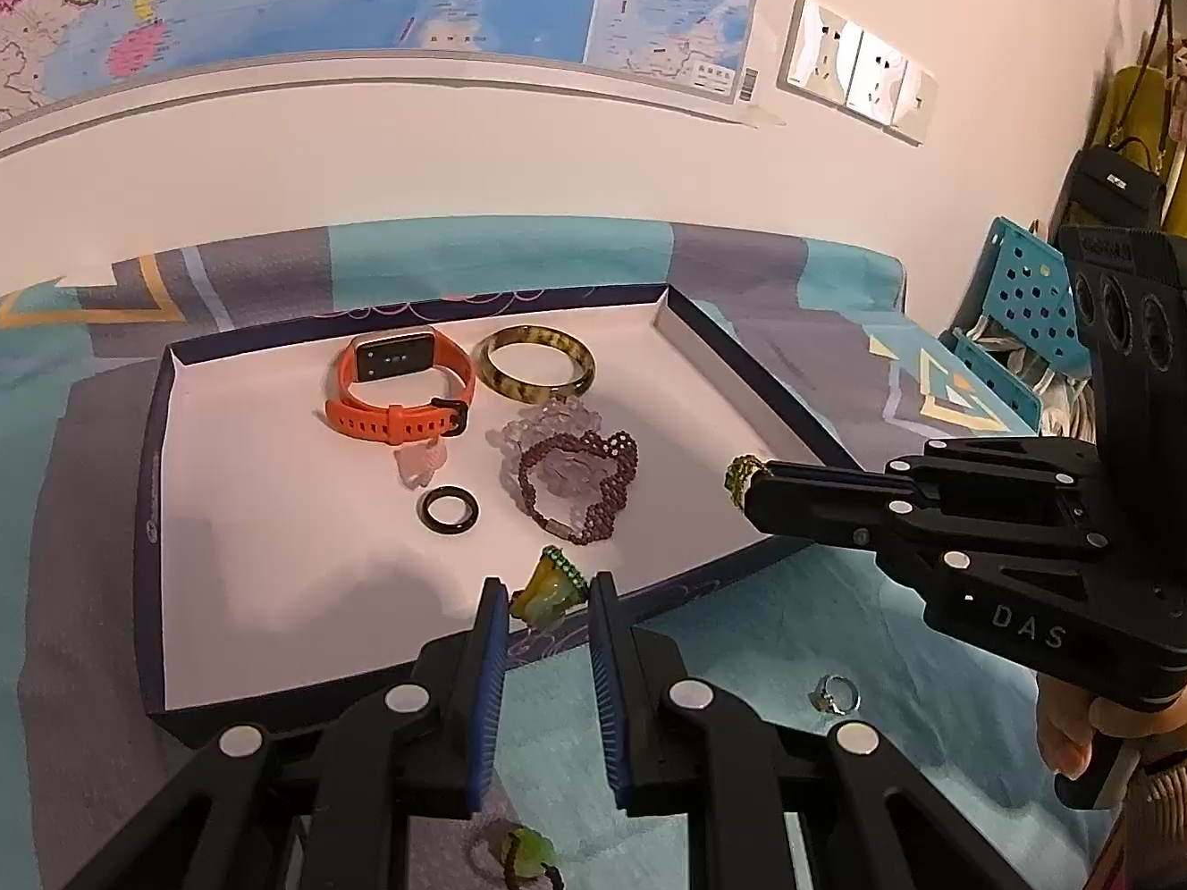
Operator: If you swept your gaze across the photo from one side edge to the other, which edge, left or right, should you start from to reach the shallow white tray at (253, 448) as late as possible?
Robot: right
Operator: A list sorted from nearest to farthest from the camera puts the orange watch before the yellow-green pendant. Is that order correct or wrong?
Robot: wrong
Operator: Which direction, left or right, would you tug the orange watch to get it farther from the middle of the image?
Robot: left
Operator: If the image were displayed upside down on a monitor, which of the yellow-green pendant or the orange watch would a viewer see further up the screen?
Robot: the yellow-green pendant
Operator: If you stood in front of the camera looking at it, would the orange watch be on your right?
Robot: yes
